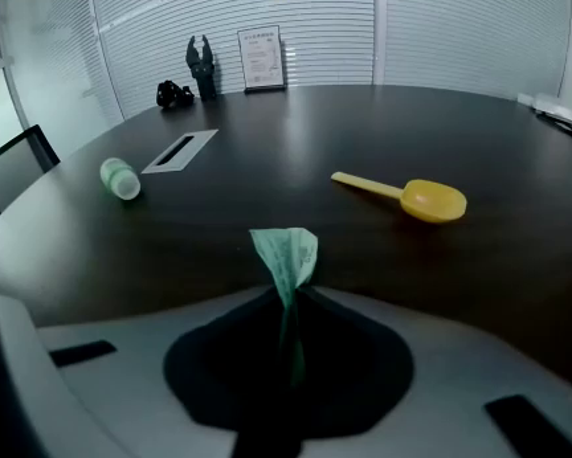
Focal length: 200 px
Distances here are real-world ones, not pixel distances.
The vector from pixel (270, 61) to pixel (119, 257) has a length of 29.3 in.
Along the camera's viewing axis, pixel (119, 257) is 6.6 in out.
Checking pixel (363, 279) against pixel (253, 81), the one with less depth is pixel (363, 279).
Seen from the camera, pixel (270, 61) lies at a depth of 21.9 in.
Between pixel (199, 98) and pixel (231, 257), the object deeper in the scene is pixel (199, 98).
